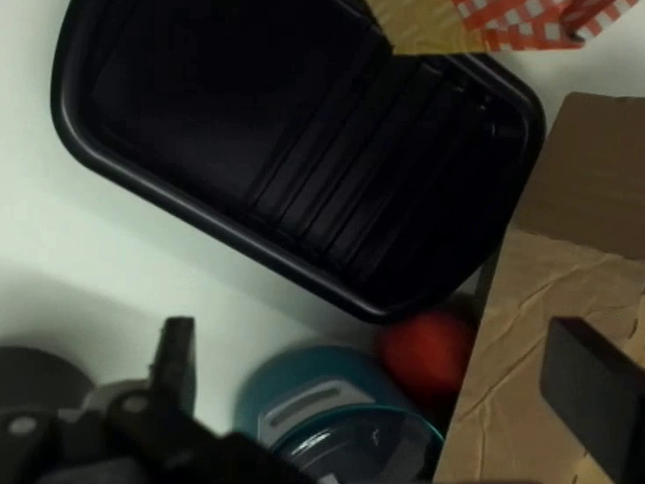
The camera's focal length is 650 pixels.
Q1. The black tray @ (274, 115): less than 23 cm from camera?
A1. no

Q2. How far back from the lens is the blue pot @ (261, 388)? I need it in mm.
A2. 366 mm

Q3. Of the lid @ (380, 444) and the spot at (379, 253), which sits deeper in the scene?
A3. the spot at (379, 253)

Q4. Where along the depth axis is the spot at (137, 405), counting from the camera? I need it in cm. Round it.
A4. 11 cm

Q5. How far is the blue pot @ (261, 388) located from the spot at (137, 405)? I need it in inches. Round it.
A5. 10 in

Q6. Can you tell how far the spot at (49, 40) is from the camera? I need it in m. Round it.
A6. 0.30 m

